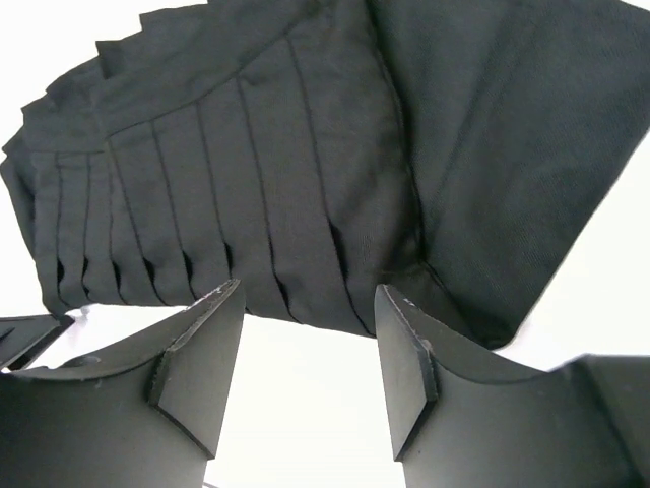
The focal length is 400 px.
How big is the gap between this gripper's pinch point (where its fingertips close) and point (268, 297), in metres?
0.093

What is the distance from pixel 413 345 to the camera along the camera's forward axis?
0.299 ft

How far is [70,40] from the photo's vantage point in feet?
1.152

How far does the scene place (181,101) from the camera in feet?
0.835

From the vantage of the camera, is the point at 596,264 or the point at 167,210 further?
the point at 167,210

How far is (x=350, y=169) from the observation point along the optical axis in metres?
0.196

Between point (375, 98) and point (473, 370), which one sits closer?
point (473, 370)

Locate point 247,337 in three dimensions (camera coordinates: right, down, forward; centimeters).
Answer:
(-6.1, 6.7, 30.8)

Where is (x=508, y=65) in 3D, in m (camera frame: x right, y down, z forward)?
(0.081, -0.082, 0.175)

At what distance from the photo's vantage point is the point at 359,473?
276 millimetres

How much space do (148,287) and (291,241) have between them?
0.480 feet

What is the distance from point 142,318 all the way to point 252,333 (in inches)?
5.30

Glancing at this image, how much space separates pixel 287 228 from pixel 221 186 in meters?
0.057

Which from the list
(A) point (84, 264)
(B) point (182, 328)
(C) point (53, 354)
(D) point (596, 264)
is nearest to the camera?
(B) point (182, 328)

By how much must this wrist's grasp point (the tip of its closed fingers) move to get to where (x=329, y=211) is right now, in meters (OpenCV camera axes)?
(0.008, -0.036, 0.054)

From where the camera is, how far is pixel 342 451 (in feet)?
0.918

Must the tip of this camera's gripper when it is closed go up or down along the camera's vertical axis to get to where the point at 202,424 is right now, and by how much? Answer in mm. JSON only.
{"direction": "down", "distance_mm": 29}

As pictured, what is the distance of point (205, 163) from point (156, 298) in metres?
0.117

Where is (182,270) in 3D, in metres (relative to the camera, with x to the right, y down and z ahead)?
(-0.100, 0.015, 0.277)

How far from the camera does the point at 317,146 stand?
0.667 feet

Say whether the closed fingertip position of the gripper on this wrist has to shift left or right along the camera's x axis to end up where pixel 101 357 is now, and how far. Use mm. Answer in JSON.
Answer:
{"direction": "left", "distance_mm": 39}

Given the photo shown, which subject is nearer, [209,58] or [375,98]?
[375,98]

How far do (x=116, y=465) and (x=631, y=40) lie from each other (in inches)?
8.36

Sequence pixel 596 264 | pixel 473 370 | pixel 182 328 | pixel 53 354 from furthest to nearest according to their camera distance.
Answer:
pixel 53 354 > pixel 596 264 > pixel 182 328 > pixel 473 370

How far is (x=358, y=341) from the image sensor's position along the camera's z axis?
0.255 metres

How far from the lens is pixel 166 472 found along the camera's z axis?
0.083 m

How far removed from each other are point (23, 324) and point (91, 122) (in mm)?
233
